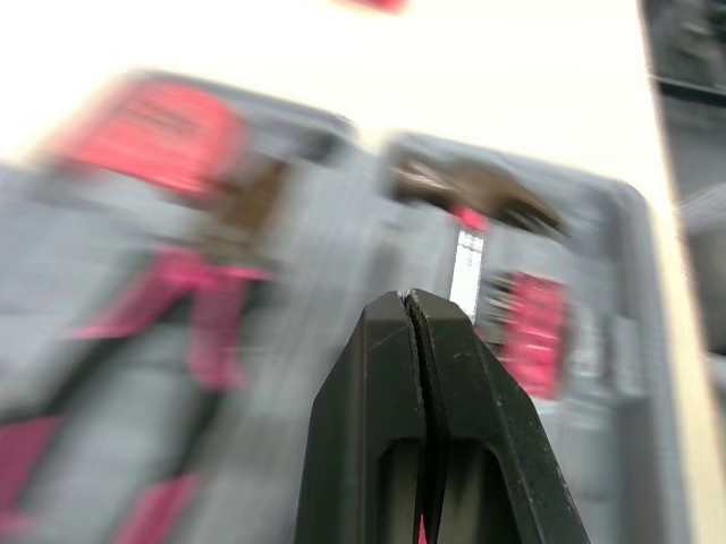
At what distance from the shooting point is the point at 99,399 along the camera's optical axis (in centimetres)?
13.7

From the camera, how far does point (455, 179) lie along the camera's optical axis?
19.9 cm

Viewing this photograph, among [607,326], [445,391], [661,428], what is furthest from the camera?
[607,326]

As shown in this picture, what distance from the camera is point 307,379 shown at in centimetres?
14.3

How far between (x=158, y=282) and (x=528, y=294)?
0.134m

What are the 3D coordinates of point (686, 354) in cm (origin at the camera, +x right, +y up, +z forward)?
(12.8, -3.3, 17.6)

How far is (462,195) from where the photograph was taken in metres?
0.195

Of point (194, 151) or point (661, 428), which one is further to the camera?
point (194, 151)

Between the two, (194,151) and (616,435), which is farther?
(194,151)

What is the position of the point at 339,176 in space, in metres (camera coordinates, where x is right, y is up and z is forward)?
(-0.011, 0.041, 0.195)

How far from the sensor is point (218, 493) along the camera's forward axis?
0.124 m

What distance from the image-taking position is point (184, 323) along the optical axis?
0.497 ft

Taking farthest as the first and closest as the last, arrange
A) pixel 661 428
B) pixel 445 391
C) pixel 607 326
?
pixel 607 326, pixel 661 428, pixel 445 391

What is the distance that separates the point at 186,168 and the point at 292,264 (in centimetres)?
6.5

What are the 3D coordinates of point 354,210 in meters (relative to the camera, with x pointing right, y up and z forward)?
(-0.004, 0.025, 0.185)

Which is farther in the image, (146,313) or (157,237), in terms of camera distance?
(157,237)

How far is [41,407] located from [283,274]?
8.4 centimetres

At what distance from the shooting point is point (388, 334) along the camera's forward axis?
73mm

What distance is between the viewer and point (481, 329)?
6.37 inches

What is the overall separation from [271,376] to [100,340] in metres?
0.058

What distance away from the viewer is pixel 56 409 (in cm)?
13.3

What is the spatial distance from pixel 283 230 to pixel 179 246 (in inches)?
1.54

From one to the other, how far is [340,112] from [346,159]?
52mm
